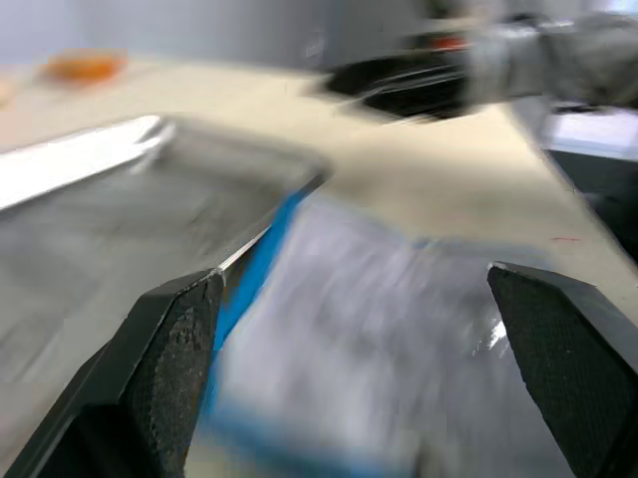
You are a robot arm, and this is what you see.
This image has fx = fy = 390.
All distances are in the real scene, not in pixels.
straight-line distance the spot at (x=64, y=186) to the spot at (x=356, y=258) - 24.3 cm.
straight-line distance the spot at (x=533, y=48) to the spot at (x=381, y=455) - 28.0 cm.
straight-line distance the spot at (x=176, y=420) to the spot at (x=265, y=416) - 7.0 cm.
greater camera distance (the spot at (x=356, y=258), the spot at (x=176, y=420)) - The spot at (x=356, y=258).
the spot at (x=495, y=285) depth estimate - 9.8 cm.
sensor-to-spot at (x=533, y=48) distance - 26.9 cm.
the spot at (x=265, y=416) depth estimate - 13.3 cm.
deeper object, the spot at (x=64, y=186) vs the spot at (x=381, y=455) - The spot at (x=64, y=186).
